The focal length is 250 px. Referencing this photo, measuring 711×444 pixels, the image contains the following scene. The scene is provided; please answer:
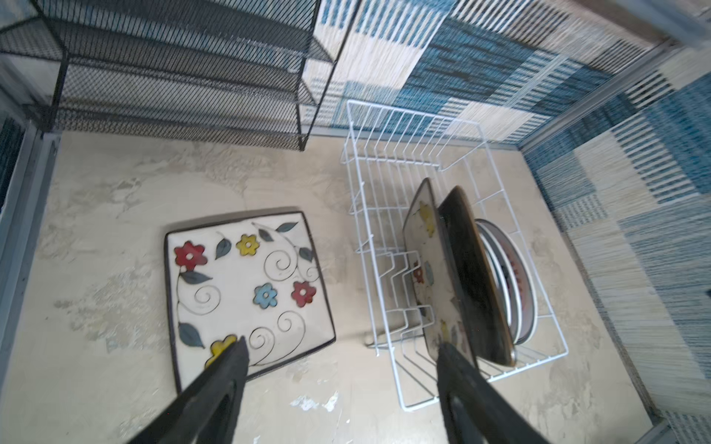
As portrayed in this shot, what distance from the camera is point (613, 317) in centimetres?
67.0

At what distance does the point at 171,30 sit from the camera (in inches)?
13.61

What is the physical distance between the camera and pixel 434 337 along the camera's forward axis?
372mm

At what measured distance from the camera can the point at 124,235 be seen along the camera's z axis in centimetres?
35.7

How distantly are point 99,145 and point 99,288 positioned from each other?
0.214 metres

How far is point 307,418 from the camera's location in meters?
0.351

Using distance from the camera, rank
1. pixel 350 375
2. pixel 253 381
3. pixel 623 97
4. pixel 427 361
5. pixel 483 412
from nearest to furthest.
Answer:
pixel 483 412 → pixel 253 381 → pixel 350 375 → pixel 427 361 → pixel 623 97

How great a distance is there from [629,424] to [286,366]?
764 millimetres

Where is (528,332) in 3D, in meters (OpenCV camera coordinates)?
(0.264, 0.156, 0.350)

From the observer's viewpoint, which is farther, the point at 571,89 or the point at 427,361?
the point at 571,89

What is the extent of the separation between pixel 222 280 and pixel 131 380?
144mm

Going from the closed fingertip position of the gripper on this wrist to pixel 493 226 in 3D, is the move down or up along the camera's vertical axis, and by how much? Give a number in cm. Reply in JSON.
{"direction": "up", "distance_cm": 3.3}

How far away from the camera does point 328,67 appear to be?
465 mm

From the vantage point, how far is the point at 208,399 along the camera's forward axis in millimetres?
68

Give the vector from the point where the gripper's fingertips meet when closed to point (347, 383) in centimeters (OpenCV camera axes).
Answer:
(1.1, 19.4, 29.0)

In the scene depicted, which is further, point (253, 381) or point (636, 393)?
point (636, 393)

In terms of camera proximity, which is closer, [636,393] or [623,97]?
[636,393]

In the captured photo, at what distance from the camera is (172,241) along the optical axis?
36.0 cm

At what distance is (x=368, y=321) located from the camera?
1.416 ft

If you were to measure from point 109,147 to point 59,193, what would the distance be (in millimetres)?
91

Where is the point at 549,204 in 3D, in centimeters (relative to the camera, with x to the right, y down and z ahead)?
(67.0, -3.0, 79.7)

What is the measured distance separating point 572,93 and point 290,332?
2.917ft

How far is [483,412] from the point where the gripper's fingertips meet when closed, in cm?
4.8

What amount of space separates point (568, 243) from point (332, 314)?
0.782 meters

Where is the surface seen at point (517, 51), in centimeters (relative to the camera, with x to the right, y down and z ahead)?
(36.8, -31.6, 51.6)

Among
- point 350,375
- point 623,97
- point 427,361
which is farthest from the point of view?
point 623,97

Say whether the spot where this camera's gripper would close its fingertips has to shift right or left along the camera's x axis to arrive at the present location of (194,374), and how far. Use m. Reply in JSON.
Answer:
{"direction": "left", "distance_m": 0.182}
